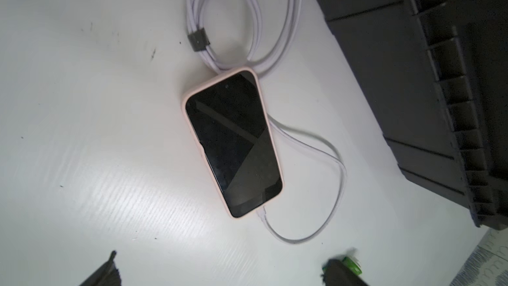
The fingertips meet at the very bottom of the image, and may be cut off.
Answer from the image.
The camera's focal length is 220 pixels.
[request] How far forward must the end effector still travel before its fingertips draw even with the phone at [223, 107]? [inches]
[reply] Roughly 5.4 inches.
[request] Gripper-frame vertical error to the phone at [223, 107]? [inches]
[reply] 1.1 inches up.
